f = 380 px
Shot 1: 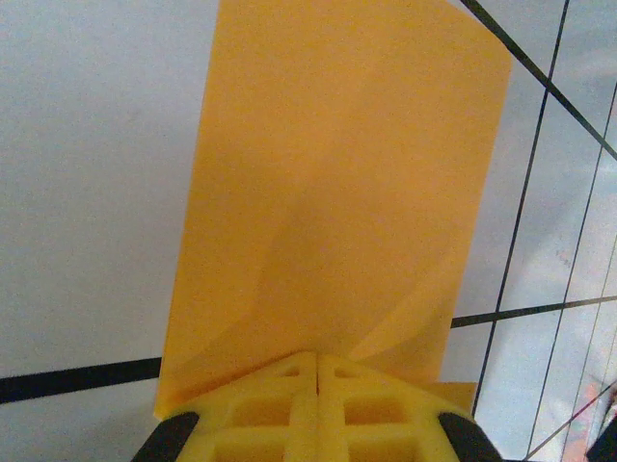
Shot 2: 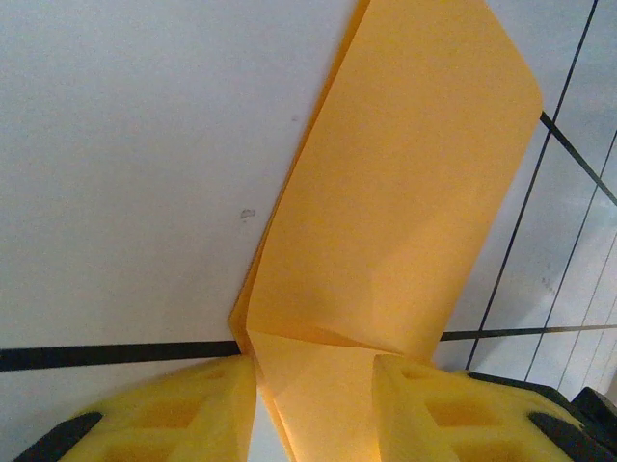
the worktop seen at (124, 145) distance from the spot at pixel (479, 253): 0.140 metres.
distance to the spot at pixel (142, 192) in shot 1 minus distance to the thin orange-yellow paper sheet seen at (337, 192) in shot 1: -0.028 metres.
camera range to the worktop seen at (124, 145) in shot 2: 0.063 metres.
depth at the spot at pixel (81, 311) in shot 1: 0.059 metres.
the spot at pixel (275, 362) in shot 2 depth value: 0.097 metres.
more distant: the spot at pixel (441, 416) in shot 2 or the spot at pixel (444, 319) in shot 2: The spot at pixel (444, 319) in shot 2.
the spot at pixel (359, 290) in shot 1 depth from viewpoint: 0.101 metres.
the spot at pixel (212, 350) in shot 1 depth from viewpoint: 0.075 metres.
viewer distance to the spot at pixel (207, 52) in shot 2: 0.067 metres.
